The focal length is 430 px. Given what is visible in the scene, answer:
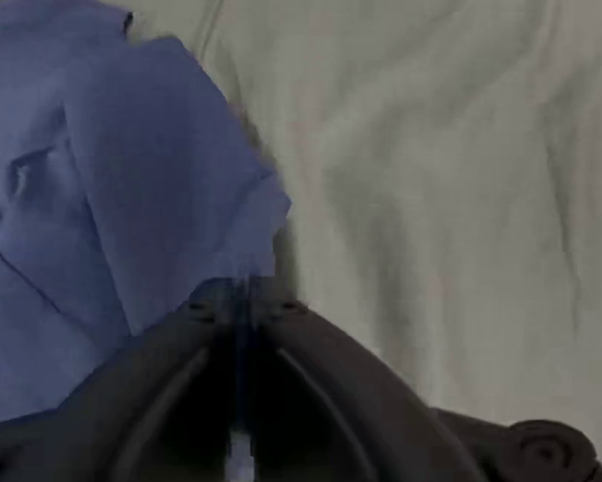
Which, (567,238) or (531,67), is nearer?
(567,238)

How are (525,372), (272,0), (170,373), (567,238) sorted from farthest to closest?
(272,0)
(567,238)
(525,372)
(170,373)

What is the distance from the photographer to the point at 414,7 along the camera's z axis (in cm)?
25.7

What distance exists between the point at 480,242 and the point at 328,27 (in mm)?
161

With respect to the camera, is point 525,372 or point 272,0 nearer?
point 525,372

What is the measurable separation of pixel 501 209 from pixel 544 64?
0.119 metres

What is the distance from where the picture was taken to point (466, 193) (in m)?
0.206

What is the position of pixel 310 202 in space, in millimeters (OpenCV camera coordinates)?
(5, -18, 203)

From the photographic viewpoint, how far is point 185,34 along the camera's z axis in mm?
244

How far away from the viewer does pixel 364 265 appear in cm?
19.2

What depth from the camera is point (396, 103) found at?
0.225m

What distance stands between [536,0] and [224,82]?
0.821 ft

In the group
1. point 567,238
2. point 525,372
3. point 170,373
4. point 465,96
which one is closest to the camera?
point 170,373

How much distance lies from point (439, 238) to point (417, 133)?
0.193ft

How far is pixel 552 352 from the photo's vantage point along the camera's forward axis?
178 mm

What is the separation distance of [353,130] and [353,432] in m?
0.176

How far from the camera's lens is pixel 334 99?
22.6cm

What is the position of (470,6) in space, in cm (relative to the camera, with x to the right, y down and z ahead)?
(12.8, -15.6, 25.8)

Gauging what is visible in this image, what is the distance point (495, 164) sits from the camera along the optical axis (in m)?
0.213

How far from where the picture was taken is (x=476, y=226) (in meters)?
0.200

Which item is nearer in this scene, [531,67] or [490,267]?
[490,267]

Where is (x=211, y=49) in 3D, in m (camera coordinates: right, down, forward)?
(-0.054, -0.117, 0.239)

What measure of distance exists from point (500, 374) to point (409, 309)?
0.052m
